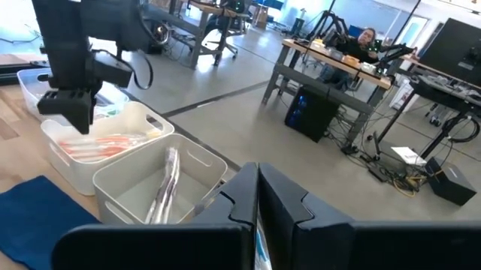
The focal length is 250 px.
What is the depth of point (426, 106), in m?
4.85
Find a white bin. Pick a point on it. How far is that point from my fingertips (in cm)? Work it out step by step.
Where the fingertips would meet: at (263, 174), depth ≈ 10.9 cm
White bin: at (128, 181), depth ≈ 43.1 cm
Forward = object depth − fingertip depth = 43.1 − 10.9 = 32.2 cm
Right of the fingertips ≈ -20.7 cm
Down from the fingertips ≈ 6.7 cm
Distance = √(forward² + right² + down²) = √(32.2² + (-20.7)² + 6.7²) = 38.9 cm
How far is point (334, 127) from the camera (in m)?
3.04
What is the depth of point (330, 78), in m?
3.27
